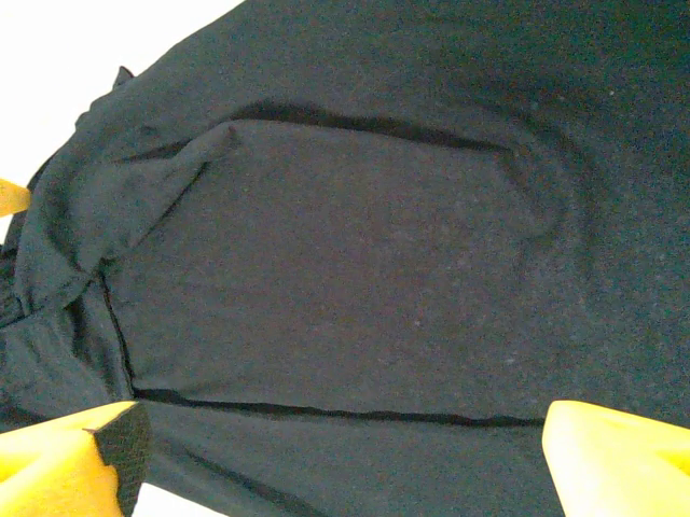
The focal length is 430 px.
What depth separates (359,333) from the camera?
0.25m

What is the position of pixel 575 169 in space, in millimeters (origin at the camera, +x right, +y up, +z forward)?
(106, 43, 193)

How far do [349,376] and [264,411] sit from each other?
7.5 centimetres

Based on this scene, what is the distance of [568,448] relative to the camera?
84 millimetres

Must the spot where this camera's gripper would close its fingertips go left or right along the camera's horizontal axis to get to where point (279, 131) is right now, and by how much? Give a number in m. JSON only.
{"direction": "left", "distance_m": 0.042}

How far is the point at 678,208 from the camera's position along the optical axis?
17.6cm

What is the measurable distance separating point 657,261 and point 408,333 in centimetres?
12.2

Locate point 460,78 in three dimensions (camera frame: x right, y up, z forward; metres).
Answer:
(0.059, 0.094, 0.213)

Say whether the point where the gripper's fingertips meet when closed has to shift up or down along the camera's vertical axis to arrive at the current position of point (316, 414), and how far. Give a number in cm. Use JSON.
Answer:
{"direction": "down", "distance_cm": 6.2}

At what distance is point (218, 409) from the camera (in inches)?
12.34

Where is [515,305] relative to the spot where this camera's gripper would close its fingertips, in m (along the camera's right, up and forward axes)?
(0.084, 0.014, 0.117)

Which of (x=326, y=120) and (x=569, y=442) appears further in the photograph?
(x=326, y=120)

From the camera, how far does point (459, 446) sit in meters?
0.23

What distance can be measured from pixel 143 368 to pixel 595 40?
37.3 centimetres

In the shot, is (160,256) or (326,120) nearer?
(326,120)

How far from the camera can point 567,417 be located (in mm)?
85

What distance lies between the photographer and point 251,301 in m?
0.29

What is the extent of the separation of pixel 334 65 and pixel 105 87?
224mm

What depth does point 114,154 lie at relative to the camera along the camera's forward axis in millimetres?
335

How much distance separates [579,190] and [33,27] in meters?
0.49

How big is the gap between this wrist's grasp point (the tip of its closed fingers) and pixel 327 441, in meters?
0.19

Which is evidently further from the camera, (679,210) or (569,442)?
(679,210)

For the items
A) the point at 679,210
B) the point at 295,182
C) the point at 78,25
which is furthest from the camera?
the point at 78,25

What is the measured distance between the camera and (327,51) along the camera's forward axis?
0.25 meters

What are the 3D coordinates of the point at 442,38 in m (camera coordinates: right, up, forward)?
(0.050, 0.116, 0.216)

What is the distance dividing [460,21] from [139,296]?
30.4 centimetres

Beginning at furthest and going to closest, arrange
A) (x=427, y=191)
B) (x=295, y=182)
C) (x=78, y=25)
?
1. (x=78, y=25)
2. (x=295, y=182)
3. (x=427, y=191)
